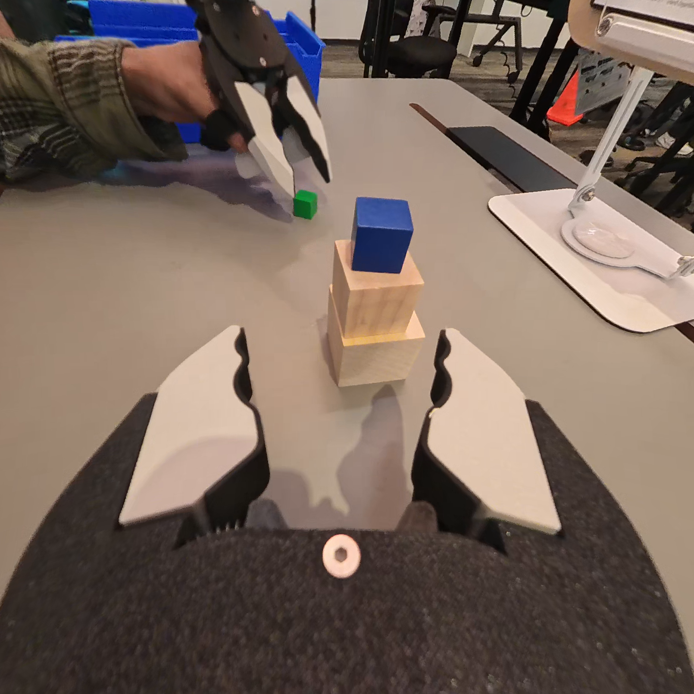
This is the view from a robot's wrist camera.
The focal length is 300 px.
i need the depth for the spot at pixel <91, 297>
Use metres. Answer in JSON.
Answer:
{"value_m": 0.240}
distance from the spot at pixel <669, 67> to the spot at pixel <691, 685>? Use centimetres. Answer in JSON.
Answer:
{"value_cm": 37.4}
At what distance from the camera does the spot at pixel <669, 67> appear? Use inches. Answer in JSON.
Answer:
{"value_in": 9.1}
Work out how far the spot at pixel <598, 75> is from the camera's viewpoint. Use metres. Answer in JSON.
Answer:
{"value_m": 1.976}
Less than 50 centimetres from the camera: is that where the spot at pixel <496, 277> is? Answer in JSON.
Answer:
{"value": true}
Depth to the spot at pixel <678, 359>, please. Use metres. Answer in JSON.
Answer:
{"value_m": 0.254}
